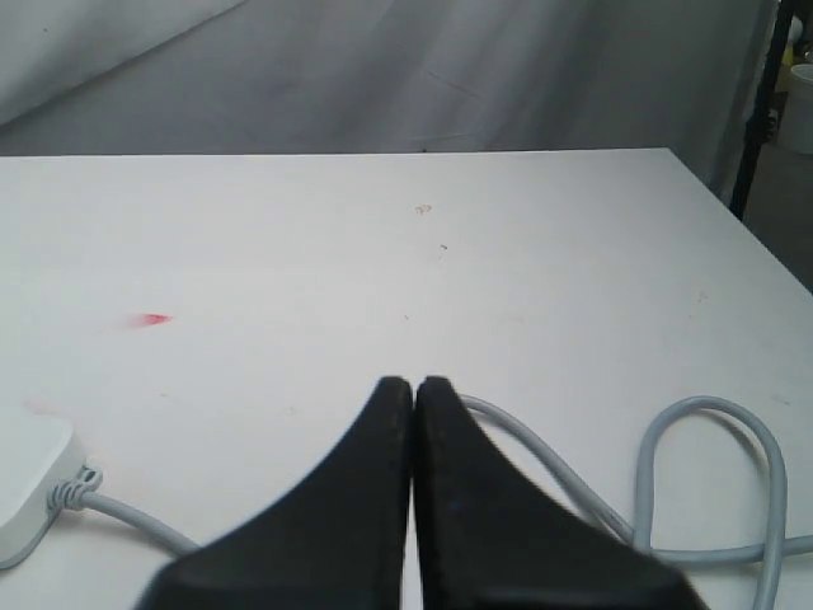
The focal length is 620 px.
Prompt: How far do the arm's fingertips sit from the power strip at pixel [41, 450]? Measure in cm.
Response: around 25.3 cm

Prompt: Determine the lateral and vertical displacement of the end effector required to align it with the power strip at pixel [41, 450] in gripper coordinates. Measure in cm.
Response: left: 17.1 cm; down: 10.6 cm

